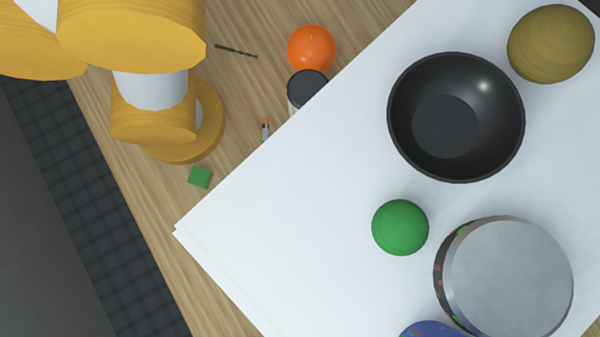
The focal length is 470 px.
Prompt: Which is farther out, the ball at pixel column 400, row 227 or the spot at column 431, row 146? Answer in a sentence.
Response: Comparing how far the ball at pixel column 400, row 227 and the spot at column 431, row 146 are from the camera, the farther is the spot at column 431, row 146.

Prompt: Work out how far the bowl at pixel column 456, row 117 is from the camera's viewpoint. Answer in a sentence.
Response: By my estimate, the bowl at pixel column 456, row 117 is 14.0 in from the camera.

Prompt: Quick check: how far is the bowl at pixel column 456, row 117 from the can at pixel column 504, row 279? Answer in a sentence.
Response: A straight line from the bowl at pixel column 456, row 117 to the can at pixel column 504, row 279 would be 4.9 in long.

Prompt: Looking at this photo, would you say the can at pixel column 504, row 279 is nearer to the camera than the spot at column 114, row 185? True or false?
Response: true

